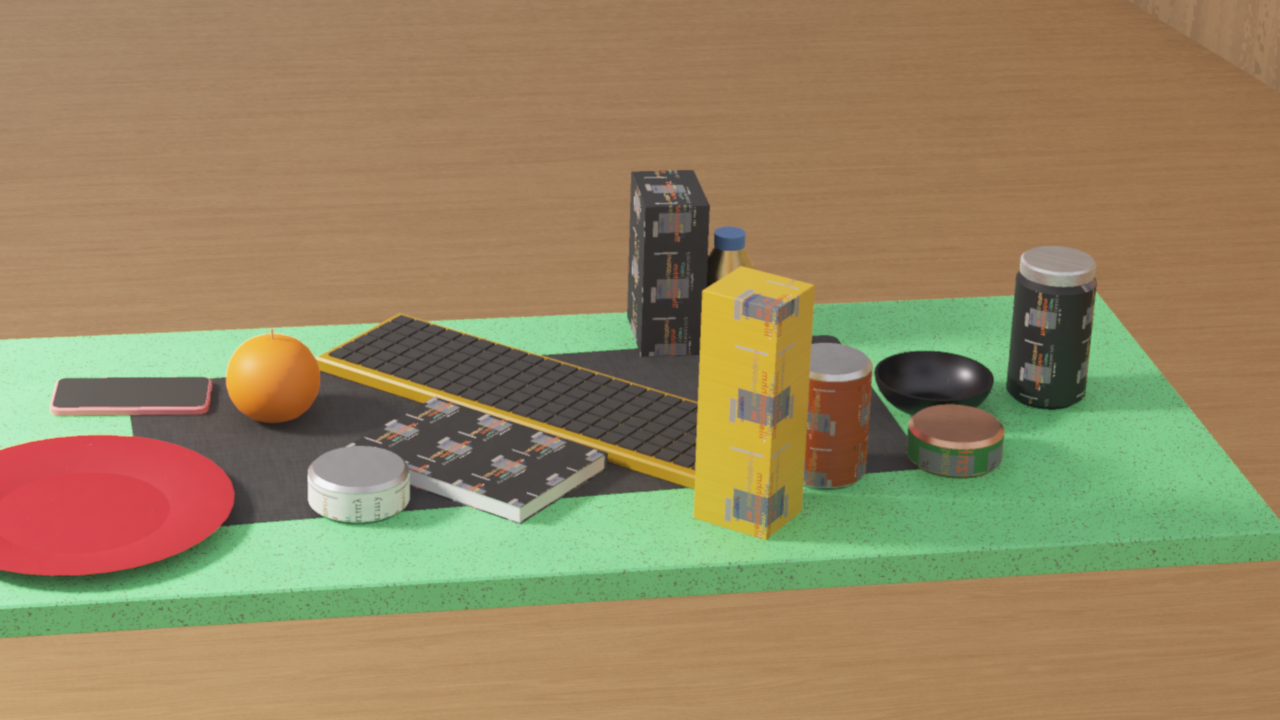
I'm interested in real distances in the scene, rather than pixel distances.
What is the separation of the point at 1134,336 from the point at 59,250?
1.818 metres

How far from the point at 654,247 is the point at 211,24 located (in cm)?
350.6

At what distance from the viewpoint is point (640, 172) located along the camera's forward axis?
2.693 metres

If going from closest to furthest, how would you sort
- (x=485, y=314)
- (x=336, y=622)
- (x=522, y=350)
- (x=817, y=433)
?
(x=817, y=433)
(x=522, y=350)
(x=336, y=622)
(x=485, y=314)

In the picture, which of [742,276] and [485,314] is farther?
[485,314]

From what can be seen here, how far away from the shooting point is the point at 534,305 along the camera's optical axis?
4651 mm

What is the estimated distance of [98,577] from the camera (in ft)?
7.416

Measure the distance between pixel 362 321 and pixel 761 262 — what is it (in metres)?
0.722

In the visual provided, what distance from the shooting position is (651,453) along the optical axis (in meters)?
2.452

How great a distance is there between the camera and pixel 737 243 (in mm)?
2662

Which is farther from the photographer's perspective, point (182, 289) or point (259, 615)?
point (182, 289)

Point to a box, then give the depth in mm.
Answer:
[753,401], 2305 mm

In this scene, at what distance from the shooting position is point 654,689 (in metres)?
3.556

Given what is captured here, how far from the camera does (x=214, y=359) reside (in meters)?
2.646

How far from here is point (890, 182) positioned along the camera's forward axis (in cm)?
521.6

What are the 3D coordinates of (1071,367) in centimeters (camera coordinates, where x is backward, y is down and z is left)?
(-257.5, 0.7, -39.5)

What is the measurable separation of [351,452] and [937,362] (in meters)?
0.576

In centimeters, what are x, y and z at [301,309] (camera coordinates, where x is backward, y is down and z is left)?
(-461.0, -8.3, 55.4)
